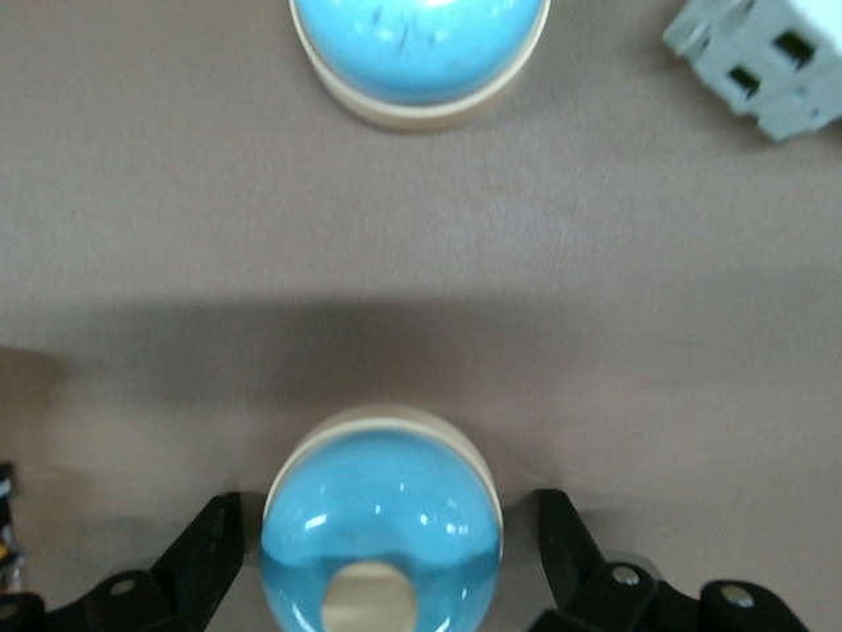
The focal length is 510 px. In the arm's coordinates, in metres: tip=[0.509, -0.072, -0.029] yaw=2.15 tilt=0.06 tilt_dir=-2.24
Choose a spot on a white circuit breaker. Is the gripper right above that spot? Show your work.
White circuit breaker: at (767, 55)
Going straight down, the gripper lands at: (390, 503)
Offset right in the image: about 0.089 m
Offset up in the image: about 0.120 m
Image right, in the arm's axes = (cos(yaw), sin(yaw)) = (cos(2.15), sin(2.15)) = (-0.547, 0.837)
Image up, in the arm's axes = (-sin(yaw), cos(yaw)) = (-0.837, -0.547)
Move = offset right * image right + offset up * image up = 0.089 * (-0.547, 0.837) + 0.120 * (-0.837, -0.547) = (-0.149, 0.009) m
Goal = tip + move = (0.509, -0.072) + (-0.149, 0.009) = (0.360, -0.063) m
Distance to move = sqrt((-0.149)^2 + 0.009^2) = 0.149 m
Lined up (within 0.02 m)? 0.149 >= 0.02, so no
